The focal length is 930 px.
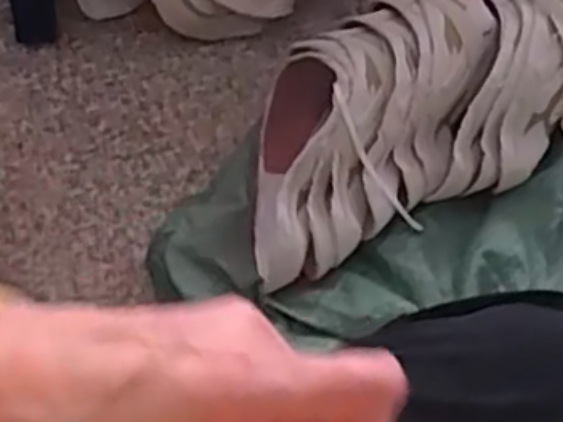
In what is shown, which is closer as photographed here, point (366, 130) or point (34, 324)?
point (34, 324)

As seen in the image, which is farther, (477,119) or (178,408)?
(477,119)

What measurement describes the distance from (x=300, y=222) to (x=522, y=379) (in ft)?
1.63

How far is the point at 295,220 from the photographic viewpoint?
83.6cm

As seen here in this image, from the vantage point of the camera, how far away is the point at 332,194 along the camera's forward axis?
0.84 meters

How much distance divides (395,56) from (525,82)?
125 mm

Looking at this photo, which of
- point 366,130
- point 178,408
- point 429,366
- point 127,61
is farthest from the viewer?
point 127,61

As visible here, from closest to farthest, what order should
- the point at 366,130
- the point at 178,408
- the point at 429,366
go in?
the point at 178,408
the point at 429,366
the point at 366,130

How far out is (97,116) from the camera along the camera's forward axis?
1008 millimetres

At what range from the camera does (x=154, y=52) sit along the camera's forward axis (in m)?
1.05

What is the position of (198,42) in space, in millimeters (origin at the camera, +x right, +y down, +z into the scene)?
(-95, -193, 1053)

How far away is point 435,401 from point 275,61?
2.449 ft

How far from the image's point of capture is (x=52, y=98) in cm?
102.2

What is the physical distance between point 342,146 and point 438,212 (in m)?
0.13

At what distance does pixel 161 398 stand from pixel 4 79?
0.84 meters

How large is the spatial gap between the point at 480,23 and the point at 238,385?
26.24 inches

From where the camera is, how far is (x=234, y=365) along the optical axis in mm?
279

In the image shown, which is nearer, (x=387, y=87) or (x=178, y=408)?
(x=178, y=408)

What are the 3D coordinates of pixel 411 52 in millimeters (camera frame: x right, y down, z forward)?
(122, -149, 857)

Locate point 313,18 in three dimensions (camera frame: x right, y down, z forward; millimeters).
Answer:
(37, -221, 1053)

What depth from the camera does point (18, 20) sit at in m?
1.06

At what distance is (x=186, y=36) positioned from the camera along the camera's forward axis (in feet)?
3.45

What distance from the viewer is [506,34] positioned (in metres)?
0.86
